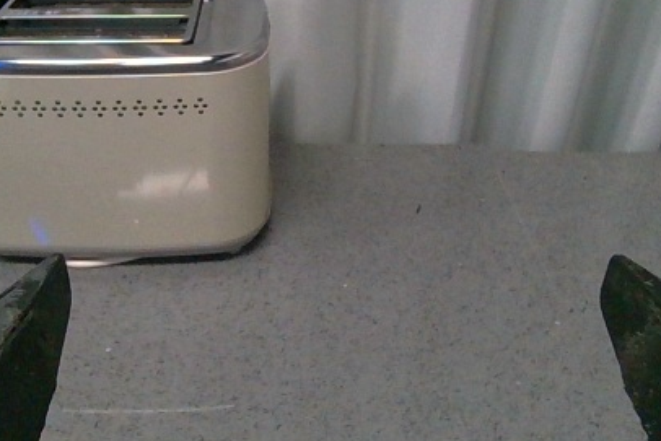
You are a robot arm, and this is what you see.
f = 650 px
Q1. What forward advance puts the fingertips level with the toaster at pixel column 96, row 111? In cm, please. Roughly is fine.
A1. Roughly 30 centimeters.

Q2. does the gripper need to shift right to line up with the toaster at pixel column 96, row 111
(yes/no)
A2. No.

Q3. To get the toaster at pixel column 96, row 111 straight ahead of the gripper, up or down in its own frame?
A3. Down.

